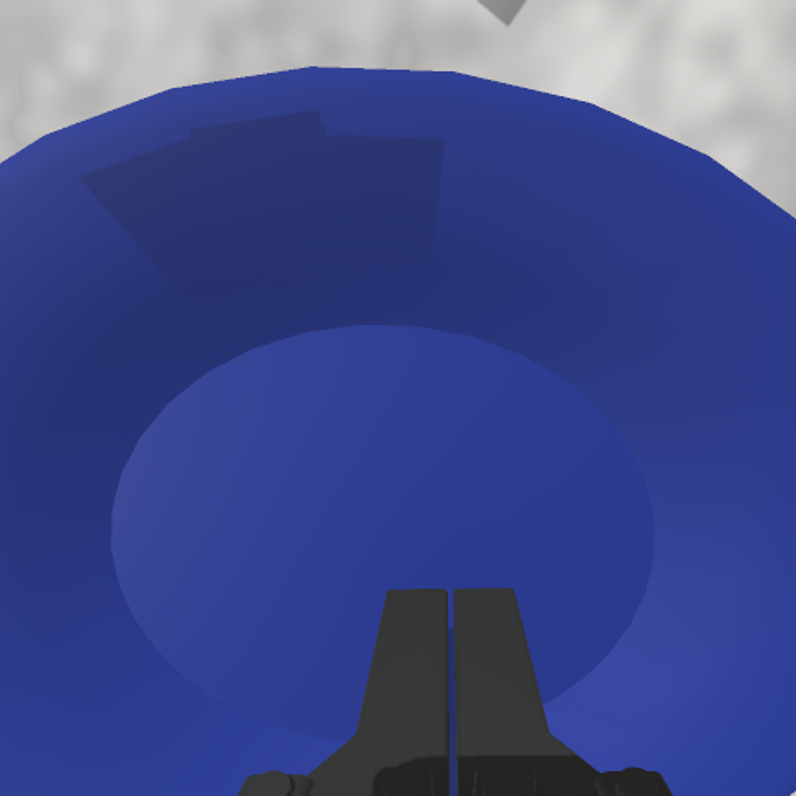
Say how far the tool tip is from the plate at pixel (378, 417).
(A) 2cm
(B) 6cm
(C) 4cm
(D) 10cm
(C) 4cm
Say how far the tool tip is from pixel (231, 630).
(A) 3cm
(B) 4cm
(B) 4cm
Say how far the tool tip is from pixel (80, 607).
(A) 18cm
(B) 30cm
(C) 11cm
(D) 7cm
(D) 7cm
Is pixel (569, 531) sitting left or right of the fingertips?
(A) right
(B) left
(A) right
